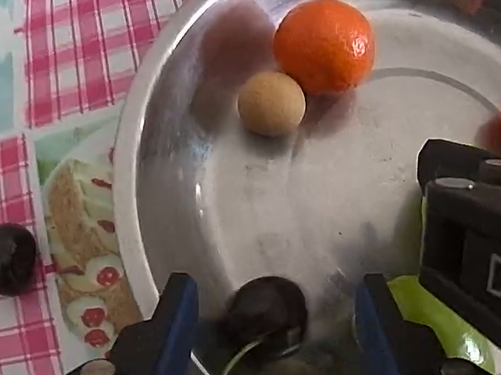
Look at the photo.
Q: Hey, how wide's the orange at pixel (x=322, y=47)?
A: 1.5 inches
